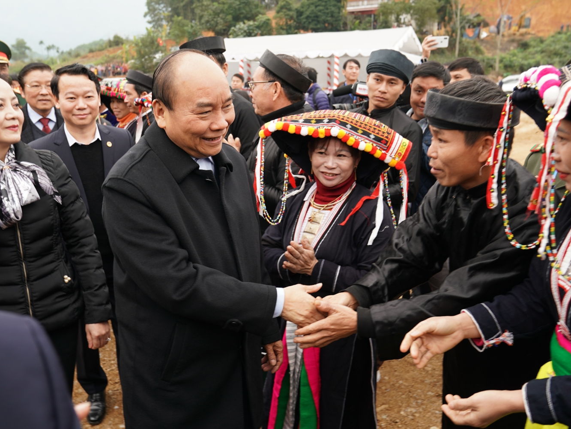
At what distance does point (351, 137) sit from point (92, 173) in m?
1.95

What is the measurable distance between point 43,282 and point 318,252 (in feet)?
4.75

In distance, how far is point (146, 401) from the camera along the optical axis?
1.90 m

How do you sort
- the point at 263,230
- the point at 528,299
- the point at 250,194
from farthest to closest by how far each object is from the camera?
the point at 263,230 > the point at 250,194 > the point at 528,299

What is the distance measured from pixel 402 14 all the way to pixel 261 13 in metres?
17.0

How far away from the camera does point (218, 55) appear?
4.50m

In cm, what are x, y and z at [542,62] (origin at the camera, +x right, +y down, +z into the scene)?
(1521, -896, 2748)

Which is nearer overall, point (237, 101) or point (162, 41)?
point (237, 101)

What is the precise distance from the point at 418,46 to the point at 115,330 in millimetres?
21638

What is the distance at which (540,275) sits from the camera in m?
1.72

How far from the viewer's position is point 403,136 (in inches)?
154

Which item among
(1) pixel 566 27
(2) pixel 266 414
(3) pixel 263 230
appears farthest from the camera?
(1) pixel 566 27

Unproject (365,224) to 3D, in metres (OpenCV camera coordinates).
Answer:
(0.44, 0.06, 2.57)

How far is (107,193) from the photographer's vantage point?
1.78m

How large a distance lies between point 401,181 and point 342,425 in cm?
162

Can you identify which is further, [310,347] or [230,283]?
[310,347]

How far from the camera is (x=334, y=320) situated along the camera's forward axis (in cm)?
212

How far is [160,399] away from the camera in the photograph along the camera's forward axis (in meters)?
1.88

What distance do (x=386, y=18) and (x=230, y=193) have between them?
43118 mm

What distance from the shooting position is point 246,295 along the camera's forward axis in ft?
6.09

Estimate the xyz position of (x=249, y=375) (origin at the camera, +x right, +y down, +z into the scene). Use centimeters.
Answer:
(-16, 71, 204)

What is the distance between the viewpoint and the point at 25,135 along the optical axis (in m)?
4.21
